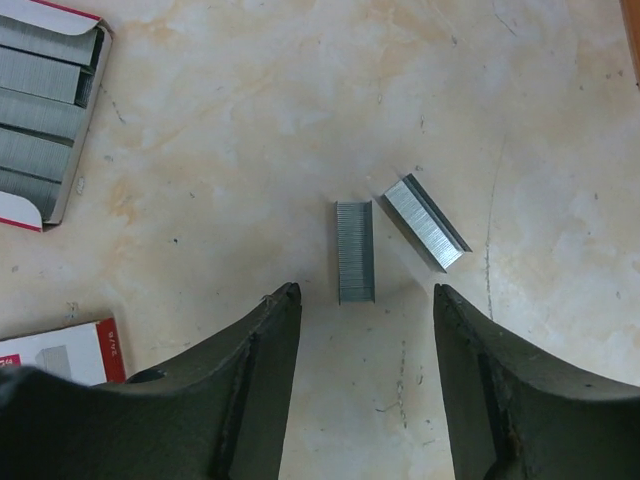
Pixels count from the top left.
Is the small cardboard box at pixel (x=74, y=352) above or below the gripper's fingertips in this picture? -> below
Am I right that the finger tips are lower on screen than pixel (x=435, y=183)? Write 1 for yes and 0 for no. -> 1
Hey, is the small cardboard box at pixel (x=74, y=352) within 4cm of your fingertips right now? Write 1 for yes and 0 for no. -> 0
